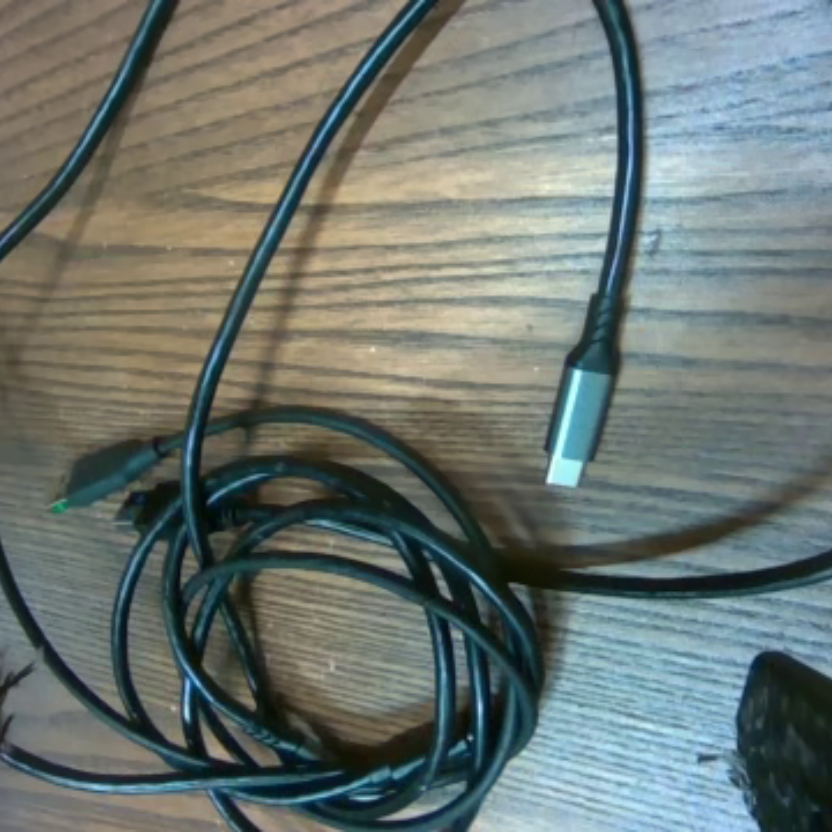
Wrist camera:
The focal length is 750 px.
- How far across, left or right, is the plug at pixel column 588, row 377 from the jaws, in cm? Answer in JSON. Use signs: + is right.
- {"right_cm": 4.3}
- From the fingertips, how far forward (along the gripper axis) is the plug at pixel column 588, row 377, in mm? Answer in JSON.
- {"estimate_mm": 74}
